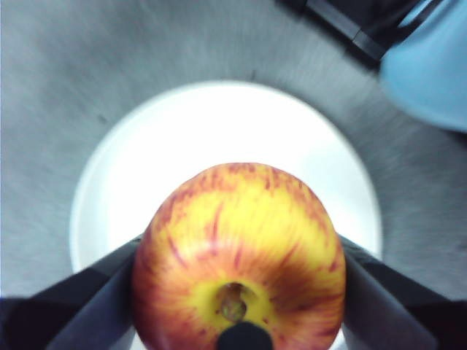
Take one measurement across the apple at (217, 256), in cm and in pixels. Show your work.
True size ≈ 6.0 cm
Edges: (135, 256), (344, 256)
Size in pixels = 344 − 135 = 209 px
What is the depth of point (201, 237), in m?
0.083
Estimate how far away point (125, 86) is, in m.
0.257
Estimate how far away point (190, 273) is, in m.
0.083
